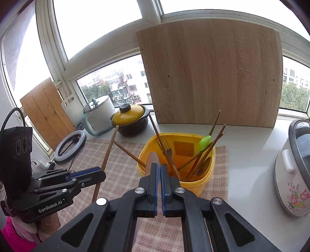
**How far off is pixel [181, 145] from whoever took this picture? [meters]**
The distance between the lens and pixel [181, 145] is 0.282 meters.

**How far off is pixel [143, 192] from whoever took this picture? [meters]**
The distance between the lens and pixel [143, 192] is 0.074 meters.

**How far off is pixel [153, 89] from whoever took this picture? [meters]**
The distance between the lens and pixel [153, 89] is 0.478 meters.

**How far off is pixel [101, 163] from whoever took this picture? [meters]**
The distance between the lens and pixel [101, 163] is 0.449 meters.

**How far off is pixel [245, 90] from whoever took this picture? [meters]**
The distance between the lens and pixel [245, 90] is 0.340 meters.

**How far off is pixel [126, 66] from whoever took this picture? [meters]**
The distance between the lens and pixel [126, 66] is 0.582 meters.

